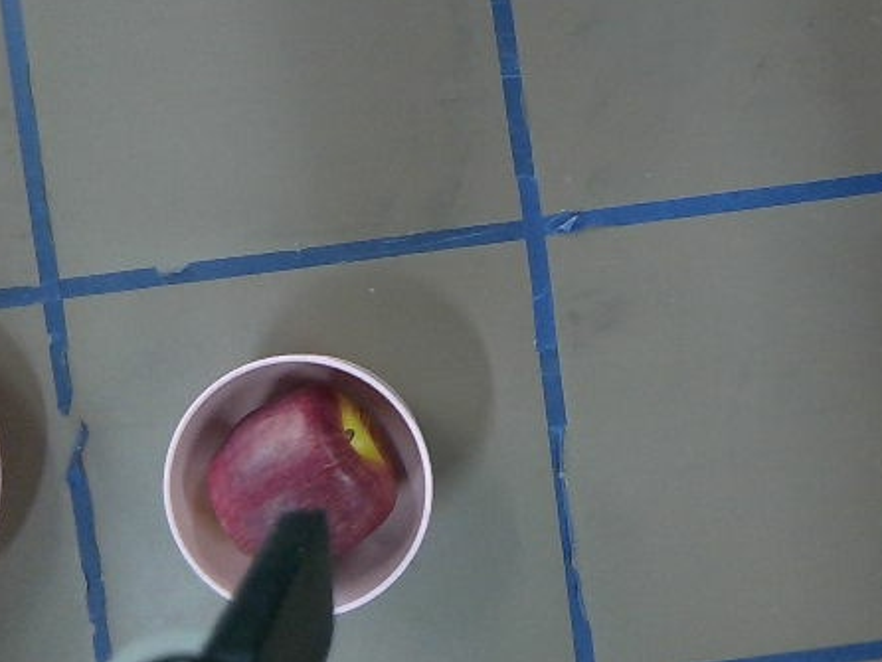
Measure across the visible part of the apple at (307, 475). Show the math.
Physical size ≈ 7.8 cm
Endpoints: (228, 535), (374, 426)
Size in pixels = √((374 - 228)² + (535 - 426)²) = 182 px
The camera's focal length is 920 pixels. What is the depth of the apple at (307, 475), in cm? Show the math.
Distance from the camera = focal length × physical size / size in pixels = 920 × 7.8 / 182 = 39.4 cm
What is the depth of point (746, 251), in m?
0.460
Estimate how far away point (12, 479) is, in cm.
46.2
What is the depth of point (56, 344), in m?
0.461
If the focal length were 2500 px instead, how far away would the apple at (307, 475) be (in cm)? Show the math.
Distance from the camera = focal length × physical size / size in pixels = 2500 × 7.8 / 182 = 107.1 cm
